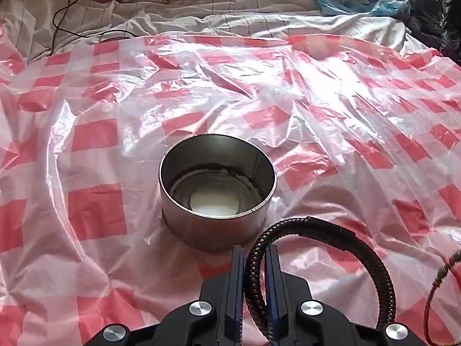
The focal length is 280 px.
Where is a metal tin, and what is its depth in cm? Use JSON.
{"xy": [218, 182], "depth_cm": 26.8}
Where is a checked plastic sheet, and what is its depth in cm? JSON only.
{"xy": [30, 237], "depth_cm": 19.0}
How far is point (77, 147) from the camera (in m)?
0.27
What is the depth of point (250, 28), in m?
0.66
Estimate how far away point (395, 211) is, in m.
0.27
